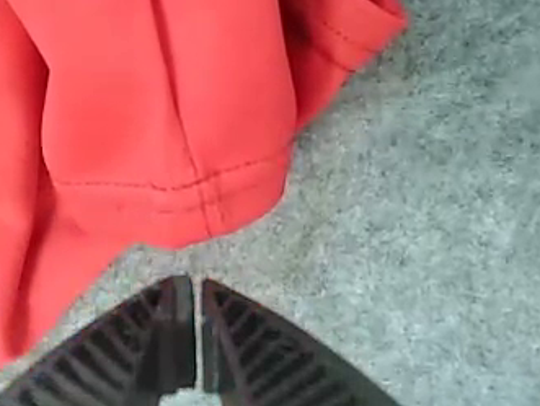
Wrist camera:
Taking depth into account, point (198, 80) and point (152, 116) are 1.2 cm apart.
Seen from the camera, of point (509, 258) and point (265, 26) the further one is point (509, 258).
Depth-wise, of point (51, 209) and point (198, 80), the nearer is point (198, 80).
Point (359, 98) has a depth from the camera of 20.6 cm.
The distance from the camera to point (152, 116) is 15.6 cm.
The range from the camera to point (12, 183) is 19.0 cm.
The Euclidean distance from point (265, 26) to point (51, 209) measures 8.8 cm.
